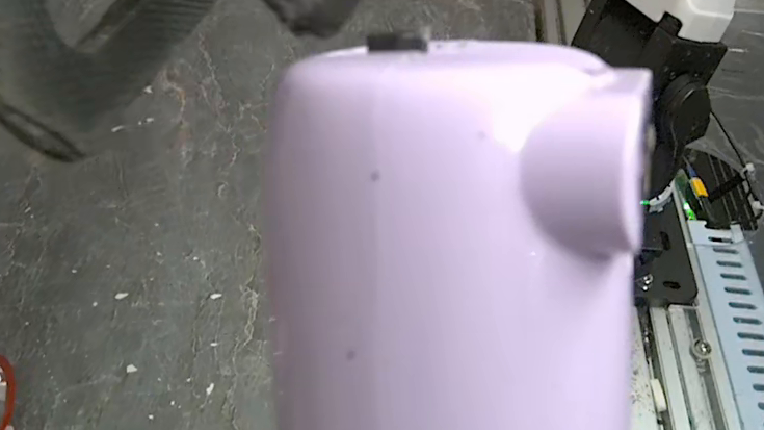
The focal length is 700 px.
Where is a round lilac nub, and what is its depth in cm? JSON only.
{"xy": [586, 185], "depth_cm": 5.8}
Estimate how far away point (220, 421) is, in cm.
37.6
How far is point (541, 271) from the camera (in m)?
0.061
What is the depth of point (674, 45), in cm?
39.8
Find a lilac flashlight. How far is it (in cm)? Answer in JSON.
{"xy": [451, 382], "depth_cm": 6.1}
